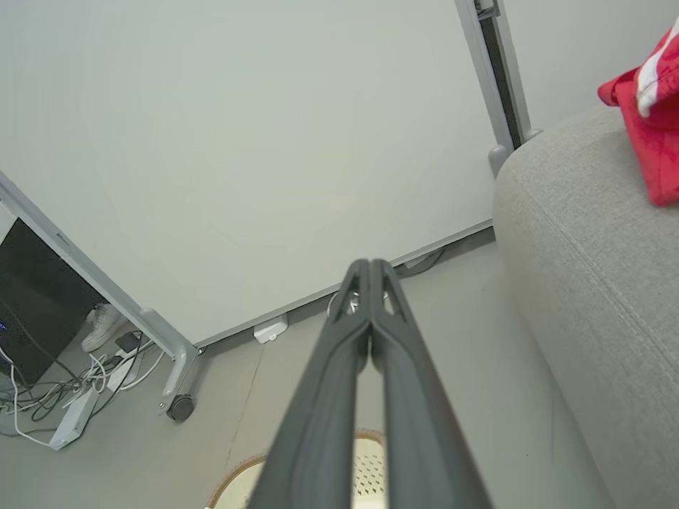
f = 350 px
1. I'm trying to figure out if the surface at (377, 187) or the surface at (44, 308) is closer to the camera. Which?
the surface at (377, 187)
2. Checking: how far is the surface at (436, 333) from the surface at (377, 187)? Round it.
34cm
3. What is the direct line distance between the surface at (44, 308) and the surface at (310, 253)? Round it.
142cm
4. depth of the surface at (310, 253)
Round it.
85cm
